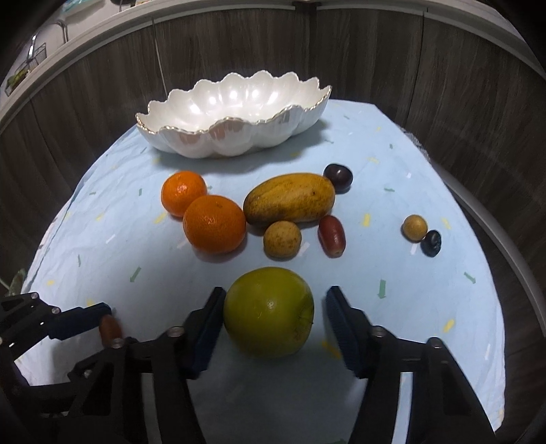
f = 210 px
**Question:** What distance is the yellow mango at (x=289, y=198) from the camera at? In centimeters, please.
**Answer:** The yellow mango at (x=289, y=198) sits about 15 cm away.

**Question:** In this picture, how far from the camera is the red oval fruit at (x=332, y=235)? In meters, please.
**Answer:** About 0.15 m from the camera.

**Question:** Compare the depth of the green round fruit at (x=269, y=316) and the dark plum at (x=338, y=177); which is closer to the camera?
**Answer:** That would be the green round fruit.

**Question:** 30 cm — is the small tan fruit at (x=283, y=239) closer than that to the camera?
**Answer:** Yes

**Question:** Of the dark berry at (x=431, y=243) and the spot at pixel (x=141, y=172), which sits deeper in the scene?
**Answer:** The spot at pixel (x=141, y=172) is the more distant one.

